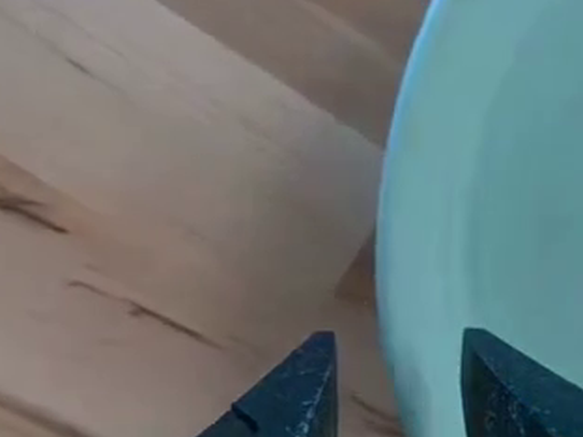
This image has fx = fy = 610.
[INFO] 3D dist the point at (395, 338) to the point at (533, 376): 30 millimeters
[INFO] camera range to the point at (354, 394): 138 millimeters
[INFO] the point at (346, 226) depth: 133 millimeters
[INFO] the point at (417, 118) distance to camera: 106 millimeters
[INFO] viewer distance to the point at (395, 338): 107 millimeters
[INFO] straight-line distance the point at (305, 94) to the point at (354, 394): 68 millimeters
